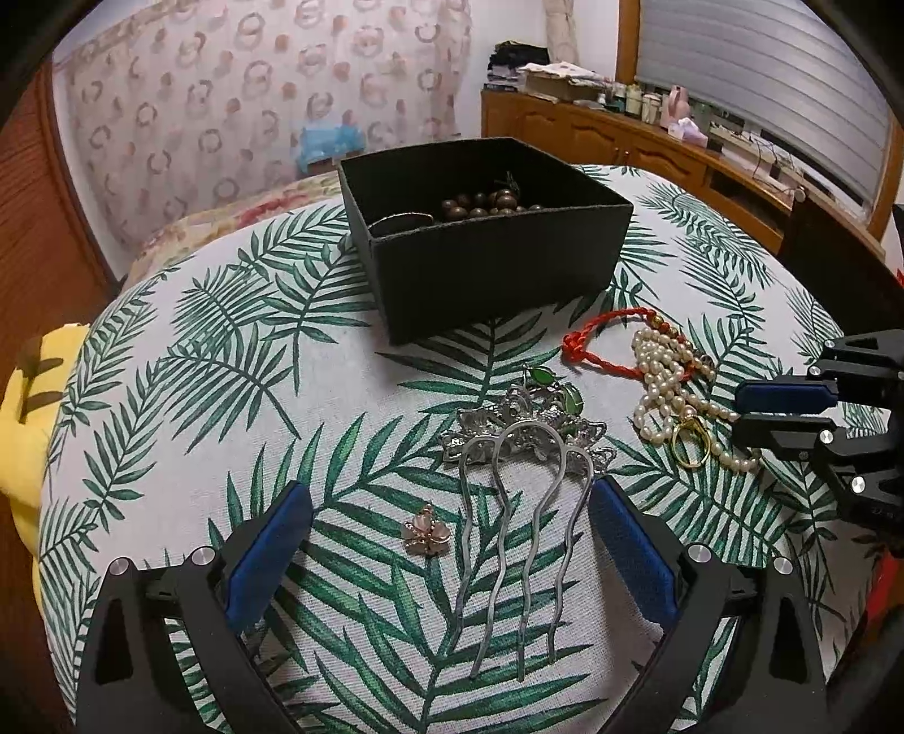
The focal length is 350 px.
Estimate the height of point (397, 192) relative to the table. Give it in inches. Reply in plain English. Relative to the table, the height of point (397, 192) is 1.1 inches.
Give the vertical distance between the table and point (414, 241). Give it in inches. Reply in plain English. Point (414, 241) is 2.1 inches above the table.
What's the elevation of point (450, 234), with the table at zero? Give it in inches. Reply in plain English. Point (450, 234) is 2.1 inches above the table.
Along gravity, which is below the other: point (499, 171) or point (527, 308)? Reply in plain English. Of point (499, 171) and point (527, 308), point (527, 308) is lower.
